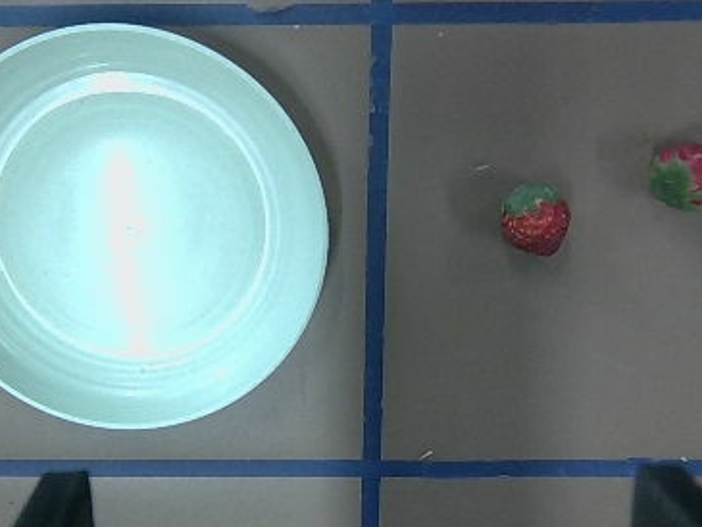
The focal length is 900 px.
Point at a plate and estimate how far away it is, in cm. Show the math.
Pixel: (120, 212)
Endpoints: (120, 25), (120, 427)
Size in the image = 427 - 25 = 402 px
True size ~ 19.6 cm
Distance = focal length * true size / size in the image = 900 * 19.6 / 402 = 43.9 cm
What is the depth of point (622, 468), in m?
0.483
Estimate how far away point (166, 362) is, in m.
0.461
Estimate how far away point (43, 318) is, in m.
0.458
